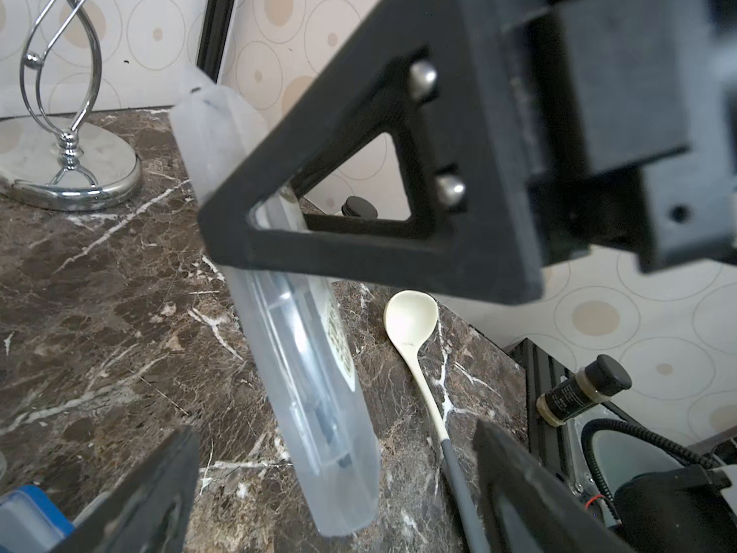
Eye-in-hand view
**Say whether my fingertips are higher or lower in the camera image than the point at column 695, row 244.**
In the camera image, the fingertips appear lower than the point at column 695, row 244.

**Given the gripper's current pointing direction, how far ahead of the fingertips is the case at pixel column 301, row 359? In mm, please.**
15 millimeters.

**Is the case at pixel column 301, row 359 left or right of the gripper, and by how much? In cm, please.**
Left 1 centimeter.

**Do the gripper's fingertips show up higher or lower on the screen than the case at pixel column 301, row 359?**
In the image, the gripper's fingertips appear lower than the case at pixel column 301, row 359.

